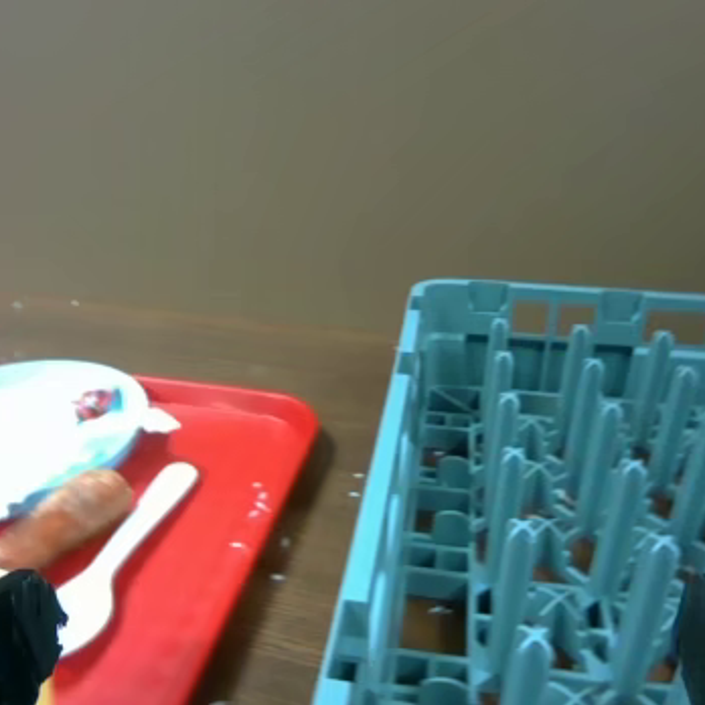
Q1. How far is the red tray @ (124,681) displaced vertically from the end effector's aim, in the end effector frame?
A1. Around 17.7 cm down, I think.

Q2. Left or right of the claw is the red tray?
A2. The red tray? left.

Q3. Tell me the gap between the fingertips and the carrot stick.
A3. The fingertips are 29.7 cm from the carrot stick.

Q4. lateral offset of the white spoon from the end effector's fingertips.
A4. Just about 13.7 cm to the left.

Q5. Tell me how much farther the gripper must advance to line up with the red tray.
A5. Looks like 13.1 cm.

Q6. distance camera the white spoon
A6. The depth is 31.7 cm.

